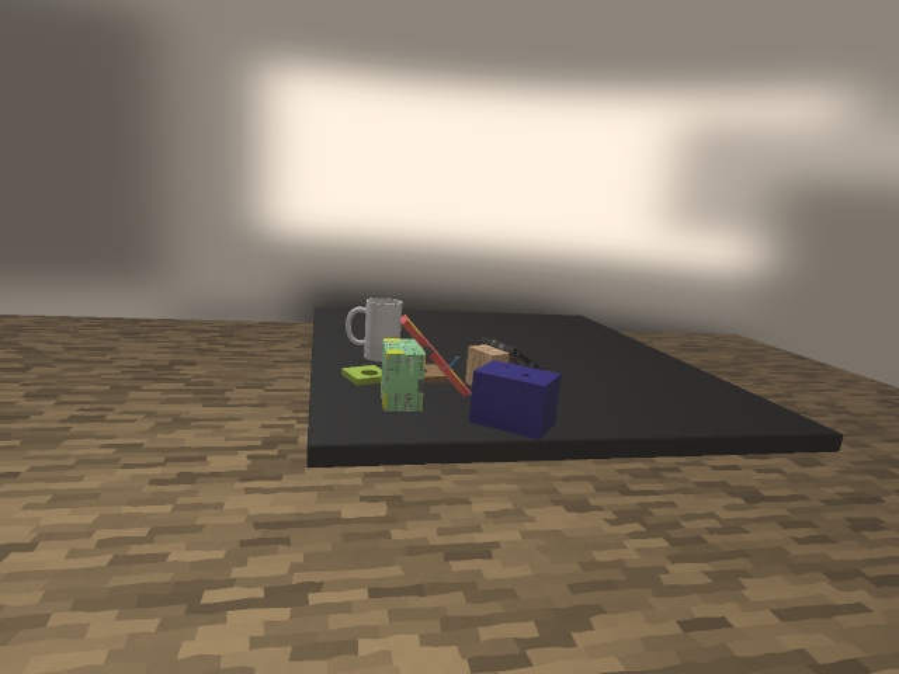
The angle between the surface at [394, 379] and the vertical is 0 degrees.
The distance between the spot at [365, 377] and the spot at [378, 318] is 152 millimeters.
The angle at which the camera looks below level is 13 degrees.
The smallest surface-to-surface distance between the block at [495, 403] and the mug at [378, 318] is 273 millimeters.
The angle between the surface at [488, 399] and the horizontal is 90 degrees.
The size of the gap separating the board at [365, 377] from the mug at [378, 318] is 61 millimeters.
